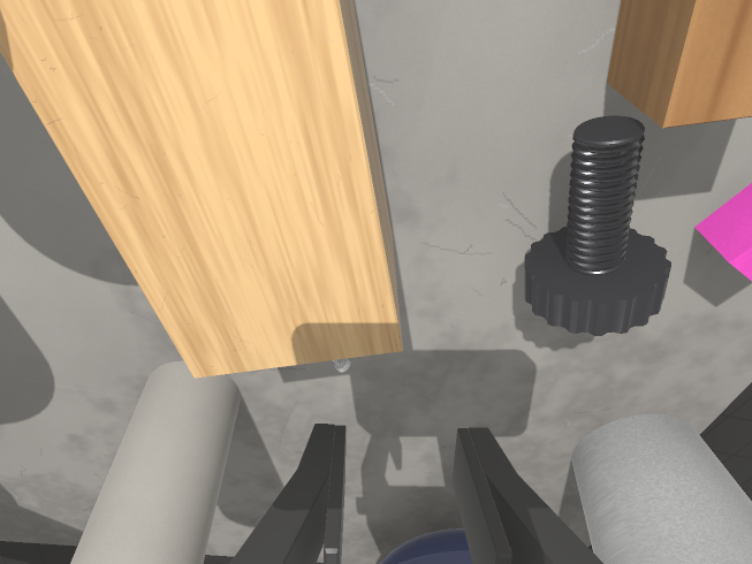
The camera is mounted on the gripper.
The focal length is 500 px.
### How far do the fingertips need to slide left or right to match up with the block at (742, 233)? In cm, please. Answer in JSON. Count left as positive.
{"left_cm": -10.2}

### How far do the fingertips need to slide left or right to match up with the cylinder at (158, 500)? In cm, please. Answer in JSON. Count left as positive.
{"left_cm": 7.2}

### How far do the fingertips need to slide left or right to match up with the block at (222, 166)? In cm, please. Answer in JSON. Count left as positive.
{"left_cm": 3.4}

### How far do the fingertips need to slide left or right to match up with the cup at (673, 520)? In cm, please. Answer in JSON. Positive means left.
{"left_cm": -10.6}

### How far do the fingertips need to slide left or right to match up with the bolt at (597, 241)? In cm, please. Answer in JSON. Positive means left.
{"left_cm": -5.4}

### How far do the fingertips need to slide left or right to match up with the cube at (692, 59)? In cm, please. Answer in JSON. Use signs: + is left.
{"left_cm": -5.6}

